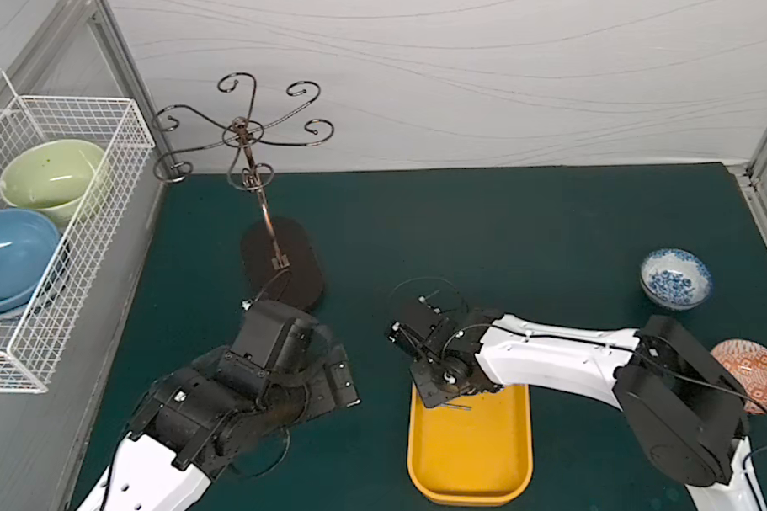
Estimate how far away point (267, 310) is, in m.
0.567
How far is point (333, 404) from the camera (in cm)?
65.8
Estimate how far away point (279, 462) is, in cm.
62.2
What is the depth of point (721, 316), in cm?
102.9
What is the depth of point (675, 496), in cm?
84.3
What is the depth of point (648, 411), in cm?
51.2
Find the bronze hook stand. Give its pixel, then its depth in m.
(283, 264), 1.072 m
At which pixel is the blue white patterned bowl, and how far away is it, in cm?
(677, 279), 105.9 cm
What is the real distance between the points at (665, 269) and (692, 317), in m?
0.090
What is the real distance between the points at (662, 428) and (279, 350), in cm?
33.7
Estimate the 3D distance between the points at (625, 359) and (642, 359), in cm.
2.6
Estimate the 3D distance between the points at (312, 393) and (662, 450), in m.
0.355
